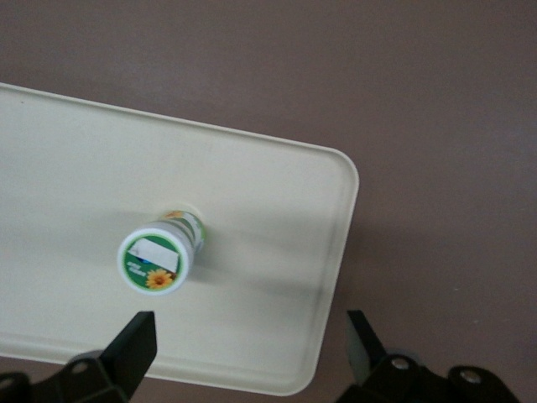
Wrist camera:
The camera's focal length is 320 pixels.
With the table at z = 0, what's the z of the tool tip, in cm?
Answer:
18.0
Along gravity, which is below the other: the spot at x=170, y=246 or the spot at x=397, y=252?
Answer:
spot at x=397, y=252
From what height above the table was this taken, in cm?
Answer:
32.6
